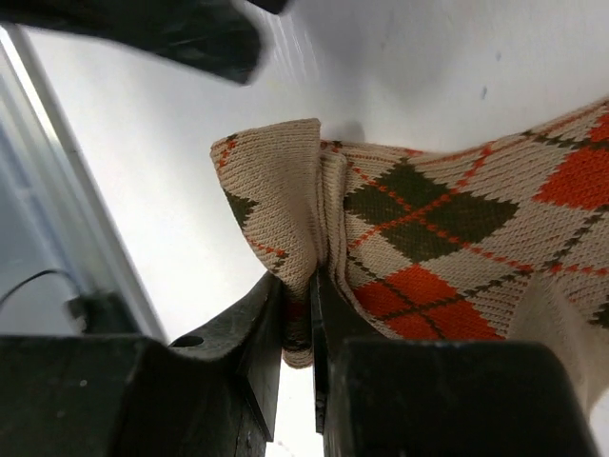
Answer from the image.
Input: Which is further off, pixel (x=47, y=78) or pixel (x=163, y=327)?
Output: pixel (x=163, y=327)
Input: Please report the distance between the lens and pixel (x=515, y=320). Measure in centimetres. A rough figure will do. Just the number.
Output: 12
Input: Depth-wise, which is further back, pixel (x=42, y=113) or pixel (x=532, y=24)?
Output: pixel (x=42, y=113)
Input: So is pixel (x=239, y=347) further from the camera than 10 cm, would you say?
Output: No.
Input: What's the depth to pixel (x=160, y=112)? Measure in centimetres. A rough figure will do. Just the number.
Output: 18
